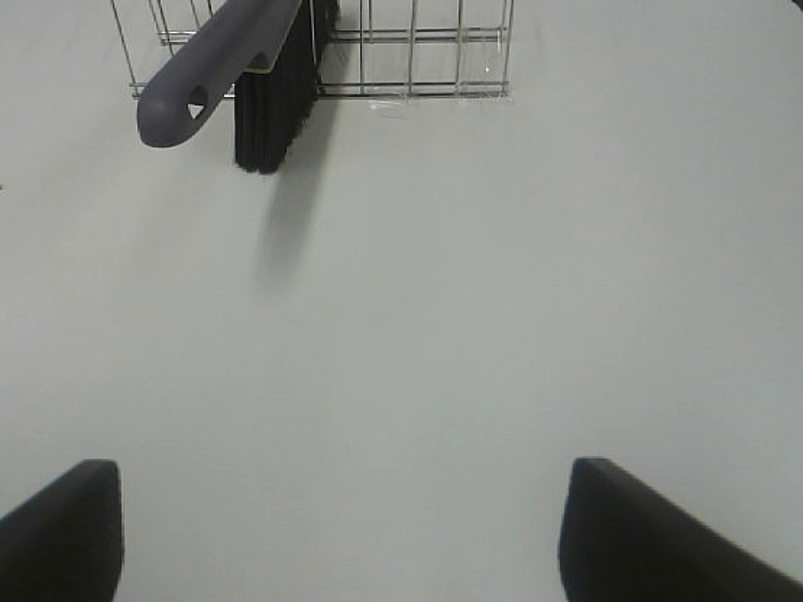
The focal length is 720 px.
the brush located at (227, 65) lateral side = Left.
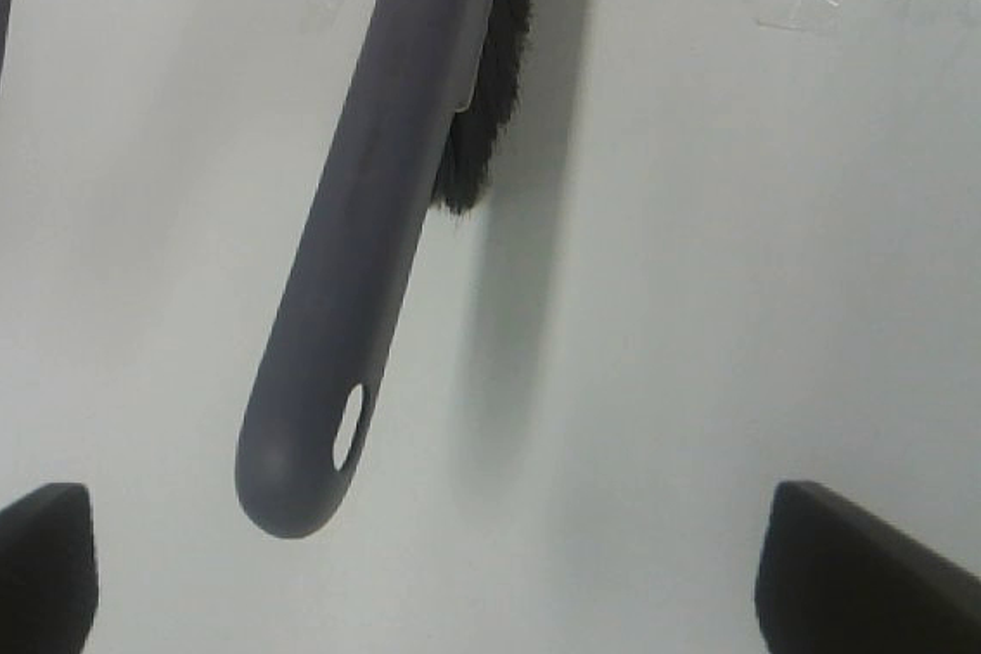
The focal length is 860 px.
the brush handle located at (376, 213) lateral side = Left.
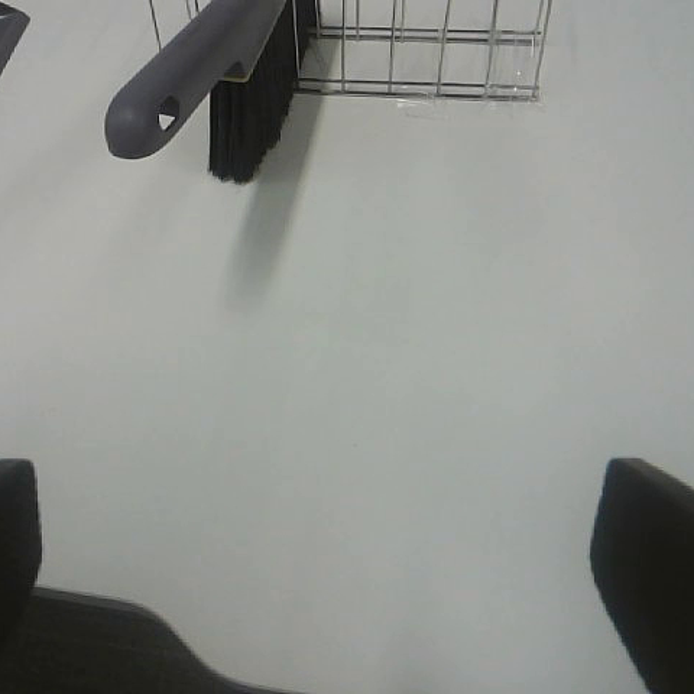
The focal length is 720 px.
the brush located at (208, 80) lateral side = Left.
